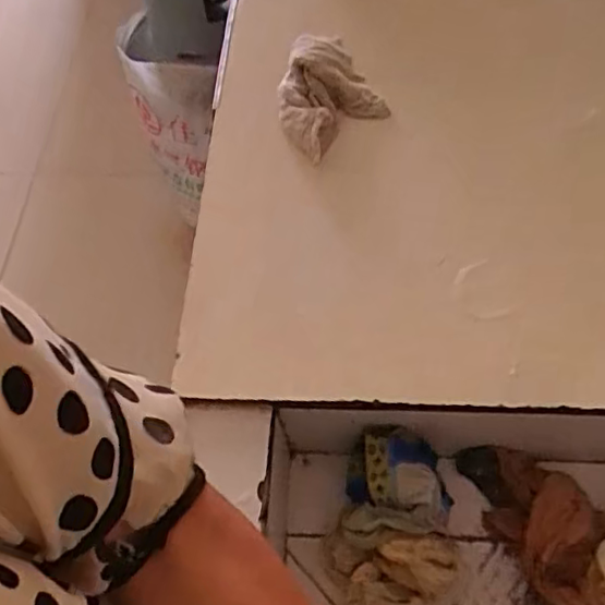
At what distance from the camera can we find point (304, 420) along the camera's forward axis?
0.69 meters

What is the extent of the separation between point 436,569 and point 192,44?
95.7cm

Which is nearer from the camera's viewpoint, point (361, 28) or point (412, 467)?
point (412, 467)

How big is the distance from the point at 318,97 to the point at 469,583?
56.8 cm

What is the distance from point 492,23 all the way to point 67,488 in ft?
2.98

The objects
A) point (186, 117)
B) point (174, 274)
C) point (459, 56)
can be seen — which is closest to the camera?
point (459, 56)

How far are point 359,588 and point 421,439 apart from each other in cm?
15.5

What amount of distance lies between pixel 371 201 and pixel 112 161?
3.973 ft

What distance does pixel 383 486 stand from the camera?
0.62 metres

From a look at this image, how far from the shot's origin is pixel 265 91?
0.86m

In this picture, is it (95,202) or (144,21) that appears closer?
(144,21)

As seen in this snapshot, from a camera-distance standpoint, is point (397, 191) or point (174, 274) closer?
point (397, 191)

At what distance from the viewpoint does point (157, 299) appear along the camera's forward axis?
1901 mm

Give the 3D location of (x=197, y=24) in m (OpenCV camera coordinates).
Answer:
(-0.177, -0.470, 1.172)

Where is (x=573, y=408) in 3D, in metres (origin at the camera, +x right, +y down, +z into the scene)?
(0.247, 0.096, 0.619)

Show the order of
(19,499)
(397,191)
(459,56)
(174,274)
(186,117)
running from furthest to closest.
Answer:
(174,274), (186,117), (459,56), (397,191), (19,499)

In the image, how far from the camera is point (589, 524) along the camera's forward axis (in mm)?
645

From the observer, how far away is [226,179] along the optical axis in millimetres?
838

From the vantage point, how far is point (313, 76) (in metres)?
0.83

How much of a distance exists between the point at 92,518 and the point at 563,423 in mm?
493

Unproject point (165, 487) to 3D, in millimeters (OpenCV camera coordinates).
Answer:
(-60, 81, 300)

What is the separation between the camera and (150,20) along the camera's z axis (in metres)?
1.25

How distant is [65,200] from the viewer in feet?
6.64
